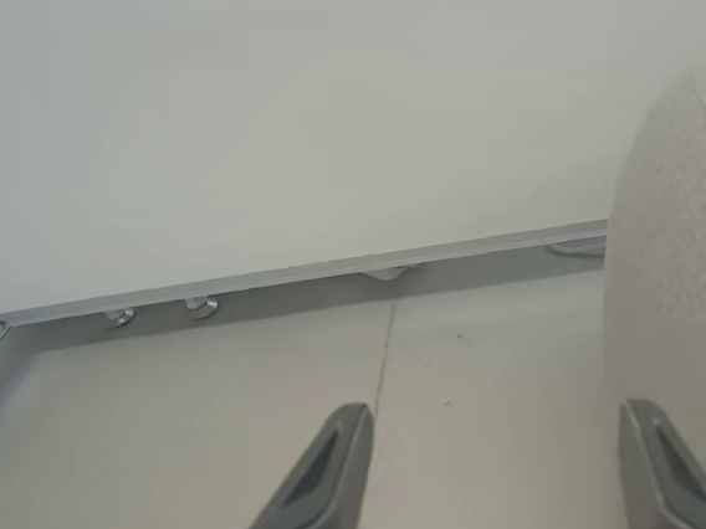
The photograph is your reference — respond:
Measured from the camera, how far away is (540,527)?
0.455 m

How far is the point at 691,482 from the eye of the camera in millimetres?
77

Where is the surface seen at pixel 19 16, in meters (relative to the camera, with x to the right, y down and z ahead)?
(-0.275, -0.204, 0.616)

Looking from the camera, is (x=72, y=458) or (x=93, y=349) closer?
(x=72, y=458)

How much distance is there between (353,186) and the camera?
26.27 inches

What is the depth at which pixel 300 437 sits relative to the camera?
2.043ft

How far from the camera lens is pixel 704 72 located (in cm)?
28.2

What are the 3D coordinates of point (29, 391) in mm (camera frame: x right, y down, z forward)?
(-390, 160, 822)

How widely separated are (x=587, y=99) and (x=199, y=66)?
1.167ft

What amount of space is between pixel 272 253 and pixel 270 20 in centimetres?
24.3

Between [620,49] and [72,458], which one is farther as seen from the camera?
[72,458]

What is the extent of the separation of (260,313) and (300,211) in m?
0.188

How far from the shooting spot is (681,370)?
20.9 cm

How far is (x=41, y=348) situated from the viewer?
0.894m

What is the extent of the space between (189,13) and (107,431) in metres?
0.435

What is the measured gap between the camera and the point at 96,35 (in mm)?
616

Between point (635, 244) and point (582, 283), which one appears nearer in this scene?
point (635, 244)

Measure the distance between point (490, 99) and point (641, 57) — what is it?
0.474ft

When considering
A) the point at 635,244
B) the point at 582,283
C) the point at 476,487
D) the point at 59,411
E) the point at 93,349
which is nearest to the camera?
the point at 635,244

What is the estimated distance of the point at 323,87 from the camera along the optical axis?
24.12 inches

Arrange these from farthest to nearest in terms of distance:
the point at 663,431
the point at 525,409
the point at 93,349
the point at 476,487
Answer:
the point at 93,349, the point at 525,409, the point at 476,487, the point at 663,431

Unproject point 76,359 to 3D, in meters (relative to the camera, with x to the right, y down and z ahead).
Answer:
(-0.345, 0.126, 0.852)

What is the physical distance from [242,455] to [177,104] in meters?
0.339
